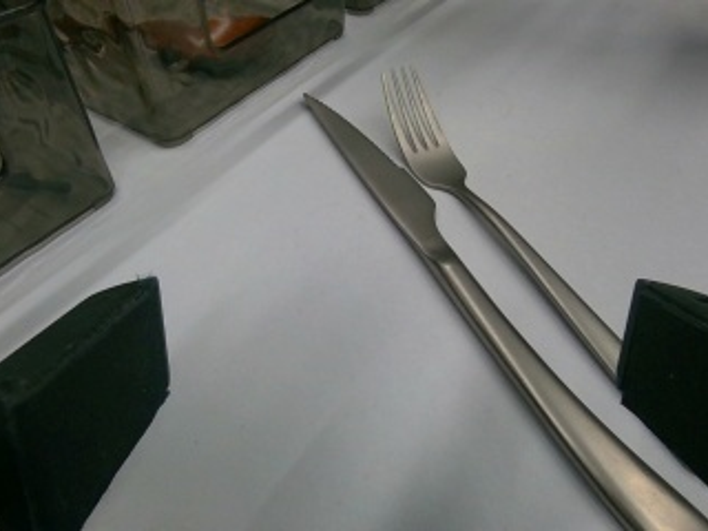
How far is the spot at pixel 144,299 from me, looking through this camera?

8.1 centimetres

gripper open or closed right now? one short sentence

The gripper is open.

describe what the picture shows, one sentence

A metal knife and fork lie side by side on a white surface between two dark gripper fingers, with clear tinted containers at the upper left.

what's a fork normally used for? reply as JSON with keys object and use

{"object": "fork", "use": "picking up and eating food"}

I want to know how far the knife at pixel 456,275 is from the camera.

17.1 centimetres

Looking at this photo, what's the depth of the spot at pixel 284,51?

25.7 centimetres

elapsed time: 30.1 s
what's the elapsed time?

30.1 s

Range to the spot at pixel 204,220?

19.3 centimetres

